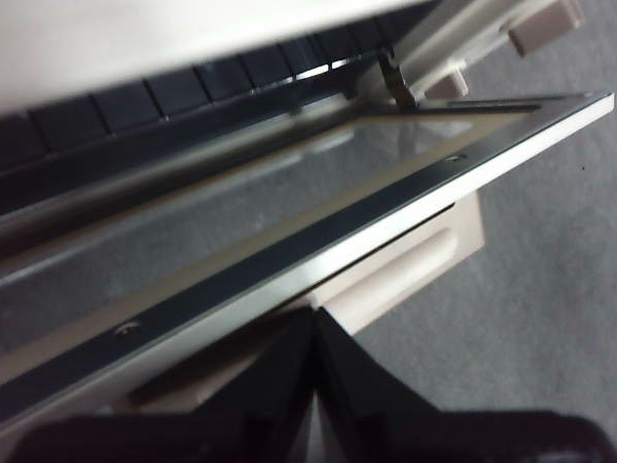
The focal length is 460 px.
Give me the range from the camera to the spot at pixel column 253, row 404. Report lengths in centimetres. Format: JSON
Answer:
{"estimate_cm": 8}
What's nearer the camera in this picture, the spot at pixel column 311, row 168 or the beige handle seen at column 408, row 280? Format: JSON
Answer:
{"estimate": "beige handle seen at column 408, row 280"}
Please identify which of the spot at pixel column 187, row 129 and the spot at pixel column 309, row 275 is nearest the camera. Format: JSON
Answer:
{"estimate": "spot at pixel column 309, row 275"}
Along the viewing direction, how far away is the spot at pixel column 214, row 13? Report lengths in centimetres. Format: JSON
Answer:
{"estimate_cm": 12}
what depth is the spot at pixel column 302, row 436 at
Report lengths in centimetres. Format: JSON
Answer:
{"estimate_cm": 10}
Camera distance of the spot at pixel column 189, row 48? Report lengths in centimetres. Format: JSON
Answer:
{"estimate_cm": 12}
